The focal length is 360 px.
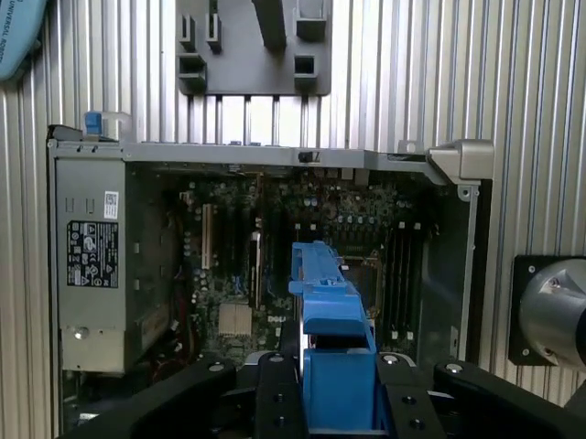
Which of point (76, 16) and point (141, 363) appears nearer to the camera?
point (141, 363)

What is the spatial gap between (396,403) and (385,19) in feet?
1.702

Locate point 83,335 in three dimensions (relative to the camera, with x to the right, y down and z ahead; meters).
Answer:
(-0.208, 0.110, 0.357)

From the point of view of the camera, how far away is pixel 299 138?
0.495 meters

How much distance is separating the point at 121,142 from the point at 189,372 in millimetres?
290

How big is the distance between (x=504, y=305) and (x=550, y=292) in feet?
0.203

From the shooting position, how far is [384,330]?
49.8 centimetres

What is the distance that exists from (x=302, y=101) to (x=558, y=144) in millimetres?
355

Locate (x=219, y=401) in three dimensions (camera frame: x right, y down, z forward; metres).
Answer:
(-0.022, 0.053, 0.107)

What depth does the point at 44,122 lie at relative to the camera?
1.646 ft

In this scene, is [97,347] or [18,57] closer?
[97,347]

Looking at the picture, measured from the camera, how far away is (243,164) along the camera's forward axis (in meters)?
0.339

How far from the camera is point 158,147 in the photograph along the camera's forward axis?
33.3 centimetres

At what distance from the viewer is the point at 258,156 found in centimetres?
33.2

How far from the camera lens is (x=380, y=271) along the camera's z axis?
492 mm

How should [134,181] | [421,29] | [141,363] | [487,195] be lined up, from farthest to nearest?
1. [421,29]
2. [141,363]
3. [134,181]
4. [487,195]

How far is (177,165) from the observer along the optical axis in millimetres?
356

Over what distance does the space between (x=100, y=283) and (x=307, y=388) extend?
12.17 inches

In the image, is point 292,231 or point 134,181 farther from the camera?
point 292,231

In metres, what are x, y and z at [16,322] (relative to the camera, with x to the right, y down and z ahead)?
(-0.420, 0.149, 0.544)

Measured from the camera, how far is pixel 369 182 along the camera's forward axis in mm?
481

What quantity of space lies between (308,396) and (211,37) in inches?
18.79

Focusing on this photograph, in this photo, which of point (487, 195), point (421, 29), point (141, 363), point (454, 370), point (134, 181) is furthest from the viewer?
point (421, 29)
